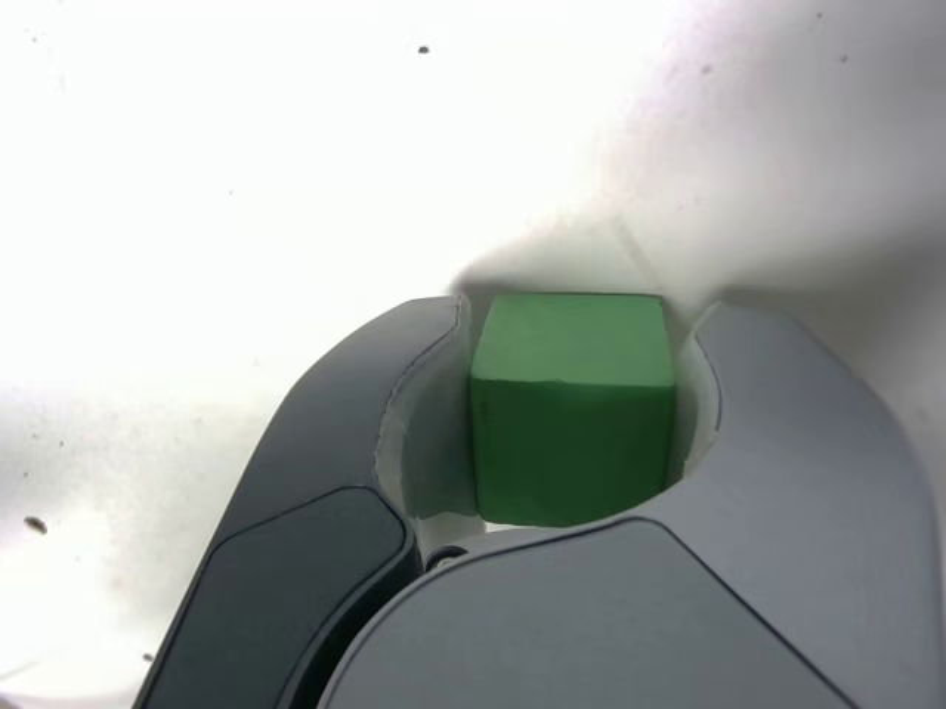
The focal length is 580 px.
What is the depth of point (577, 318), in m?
0.131
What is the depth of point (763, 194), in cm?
12.5
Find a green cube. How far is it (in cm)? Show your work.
Position in the image: (572, 370)
Edge pixels: (472, 409), (673, 409)
Span in the image = 673 − 472 = 201 px
Actual span ≈ 3.9 cm
Distance = focal length × actual span / span in the image = 580 × 3.9 / 201 = 11.3 cm
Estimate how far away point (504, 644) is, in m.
0.052
